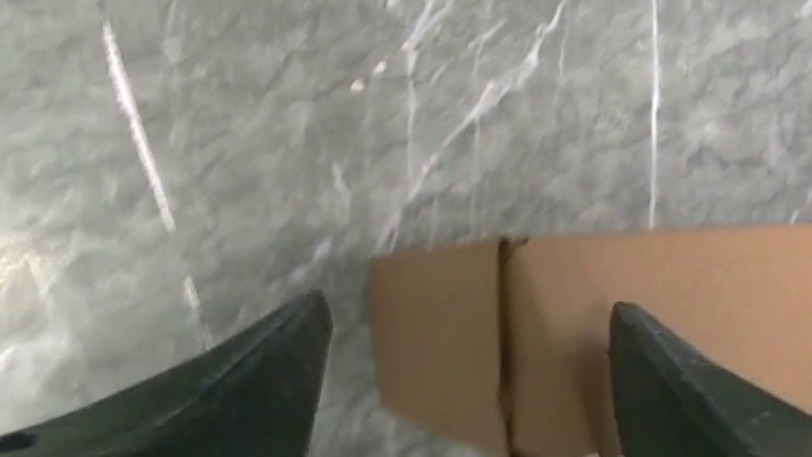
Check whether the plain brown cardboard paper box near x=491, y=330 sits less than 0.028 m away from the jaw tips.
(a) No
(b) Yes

(b) Yes

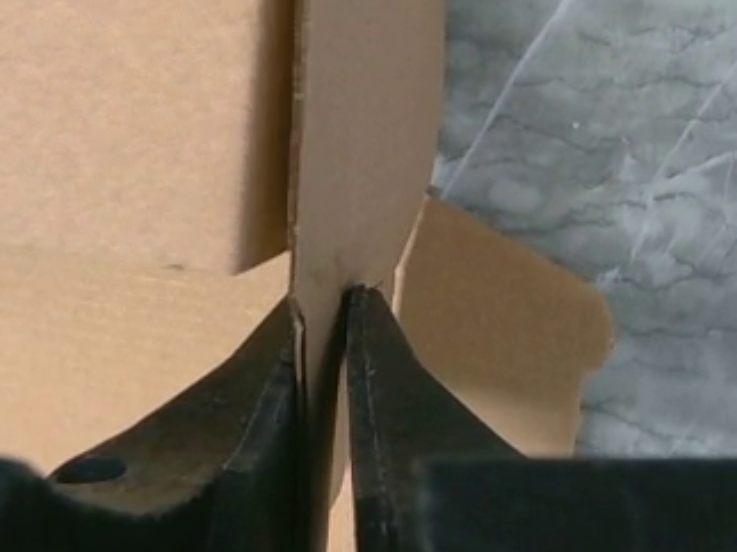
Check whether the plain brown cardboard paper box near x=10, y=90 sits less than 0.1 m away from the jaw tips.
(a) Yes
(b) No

(a) Yes

